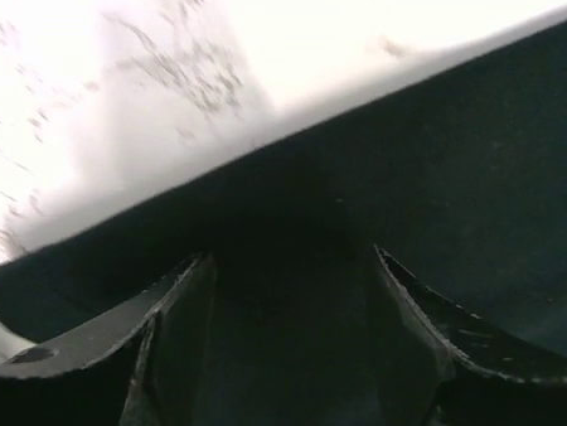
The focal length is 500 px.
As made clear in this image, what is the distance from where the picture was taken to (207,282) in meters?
0.139

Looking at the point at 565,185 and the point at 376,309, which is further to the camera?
the point at 565,185

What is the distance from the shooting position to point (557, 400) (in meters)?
0.045

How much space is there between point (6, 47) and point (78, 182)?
4.1 centimetres

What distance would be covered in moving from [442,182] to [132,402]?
11.1 centimetres

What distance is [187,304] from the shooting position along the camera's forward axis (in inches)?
4.52

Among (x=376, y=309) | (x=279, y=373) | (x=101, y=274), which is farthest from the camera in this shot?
(x=279, y=373)

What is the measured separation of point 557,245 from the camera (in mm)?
162

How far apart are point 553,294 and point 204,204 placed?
122mm

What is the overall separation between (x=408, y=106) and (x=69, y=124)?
98mm

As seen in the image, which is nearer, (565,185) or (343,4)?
(343,4)

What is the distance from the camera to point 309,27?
0.136 metres

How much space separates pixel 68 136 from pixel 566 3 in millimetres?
149

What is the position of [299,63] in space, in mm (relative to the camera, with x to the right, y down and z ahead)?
(5, -42, 139)

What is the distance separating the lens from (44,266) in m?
0.150

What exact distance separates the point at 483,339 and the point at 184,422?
7.0cm

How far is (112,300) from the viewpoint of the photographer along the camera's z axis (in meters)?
0.157

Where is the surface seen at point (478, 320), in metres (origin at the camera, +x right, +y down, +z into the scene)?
(0.036, 0.020, 0.092)

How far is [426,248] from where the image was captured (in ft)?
0.523

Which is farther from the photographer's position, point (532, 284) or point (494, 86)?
point (532, 284)

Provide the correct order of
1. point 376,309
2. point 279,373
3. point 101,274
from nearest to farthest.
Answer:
point 376,309 < point 101,274 < point 279,373

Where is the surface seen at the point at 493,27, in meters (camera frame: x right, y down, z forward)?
(0.060, -0.054, 0.139)

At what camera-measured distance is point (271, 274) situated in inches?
6.25
